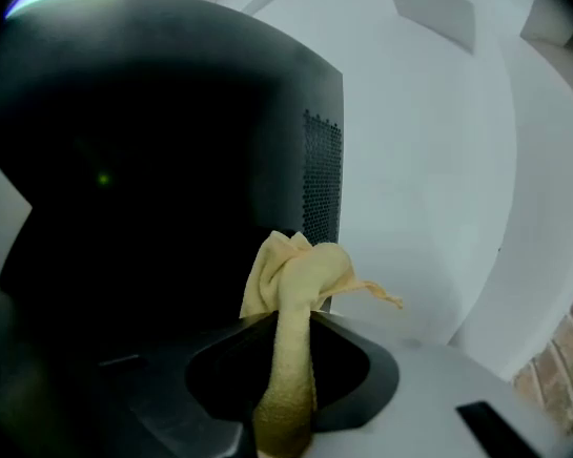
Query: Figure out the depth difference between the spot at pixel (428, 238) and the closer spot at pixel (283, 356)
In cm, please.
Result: I'd say 21.4 cm.
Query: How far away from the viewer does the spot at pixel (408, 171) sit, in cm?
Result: It's about 30.2 cm away.
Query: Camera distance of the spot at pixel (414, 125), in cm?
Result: I'd say 26.2 cm.
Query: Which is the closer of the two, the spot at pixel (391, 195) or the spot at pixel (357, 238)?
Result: Looks like the spot at pixel (391, 195).
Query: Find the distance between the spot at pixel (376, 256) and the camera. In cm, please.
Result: The depth is 40.0 cm.
